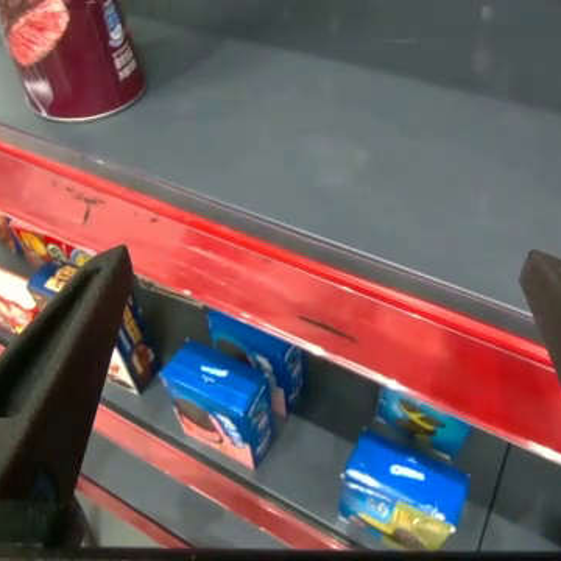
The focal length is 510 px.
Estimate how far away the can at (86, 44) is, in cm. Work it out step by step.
Real size ≈ 5.7 cm
Endpoints: (18, 68), (127, 31)
Apparent size = √((127 - 18)² + (68 - 31)²) = 115 px
Distance from the camera = focal length × real size / apparent size = 510 × 5.7 / 115 = 25.3 cm
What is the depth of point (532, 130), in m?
0.25
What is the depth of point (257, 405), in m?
0.49
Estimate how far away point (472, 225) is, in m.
0.21
